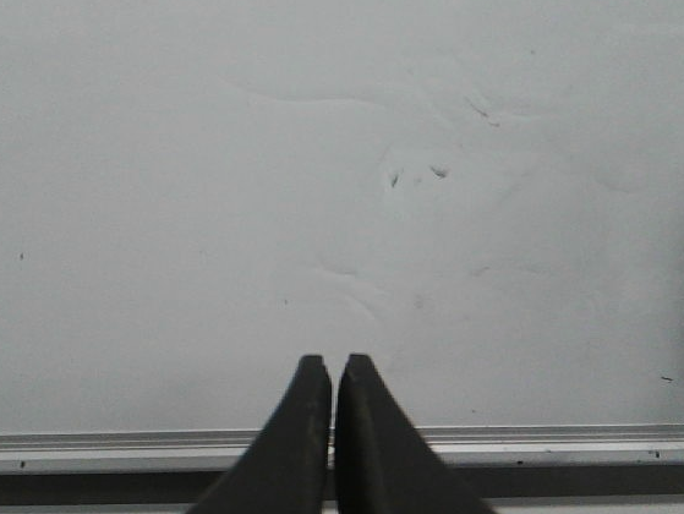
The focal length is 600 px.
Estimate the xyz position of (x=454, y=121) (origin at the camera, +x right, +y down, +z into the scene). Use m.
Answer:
(0.041, -0.049, 0.218)

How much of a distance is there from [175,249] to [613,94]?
17.2 cm

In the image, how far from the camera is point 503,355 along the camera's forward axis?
261 millimetres

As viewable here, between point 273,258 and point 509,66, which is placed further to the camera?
point 273,258

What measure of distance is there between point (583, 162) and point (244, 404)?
0.558 ft

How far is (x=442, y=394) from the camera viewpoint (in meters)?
0.27

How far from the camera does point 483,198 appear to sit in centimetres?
23.1

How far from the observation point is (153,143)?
217 millimetres

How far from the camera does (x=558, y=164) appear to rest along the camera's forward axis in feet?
0.74

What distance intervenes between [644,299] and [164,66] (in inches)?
8.18

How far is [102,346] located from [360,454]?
19.7 cm

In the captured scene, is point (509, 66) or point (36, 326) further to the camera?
point (36, 326)

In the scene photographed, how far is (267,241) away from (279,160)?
3.3cm

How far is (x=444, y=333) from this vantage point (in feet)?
0.84

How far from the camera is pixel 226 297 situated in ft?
0.80

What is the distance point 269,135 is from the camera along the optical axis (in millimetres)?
217

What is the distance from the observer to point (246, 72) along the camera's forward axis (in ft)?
0.68

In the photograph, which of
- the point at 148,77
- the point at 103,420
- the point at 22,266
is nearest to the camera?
the point at 148,77

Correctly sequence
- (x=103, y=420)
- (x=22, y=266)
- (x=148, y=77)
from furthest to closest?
(x=103, y=420)
(x=22, y=266)
(x=148, y=77)

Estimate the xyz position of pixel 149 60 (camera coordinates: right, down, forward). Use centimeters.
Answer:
(-6.6, -6.7, 20.5)

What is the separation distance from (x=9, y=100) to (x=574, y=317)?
0.23m

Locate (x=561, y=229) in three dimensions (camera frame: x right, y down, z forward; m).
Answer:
(0.085, -0.011, 0.237)
